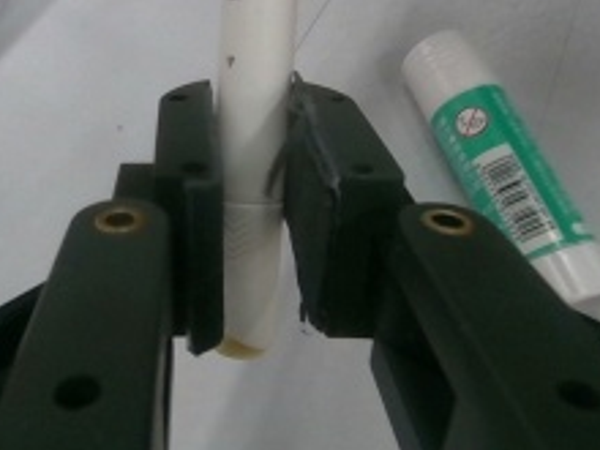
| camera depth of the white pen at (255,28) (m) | 0.106 |
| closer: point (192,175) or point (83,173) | point (192,175) |
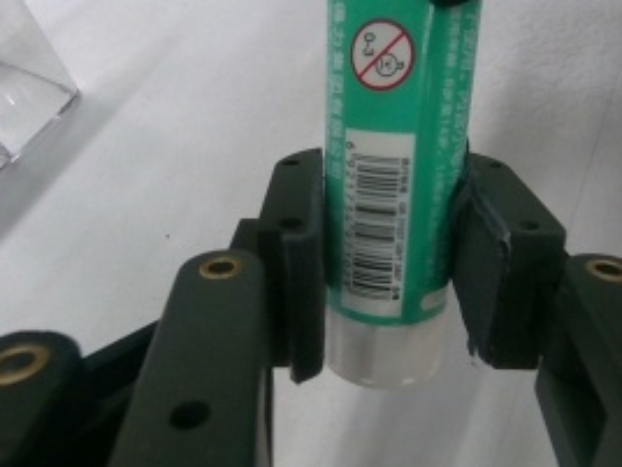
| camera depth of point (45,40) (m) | 0.201 |
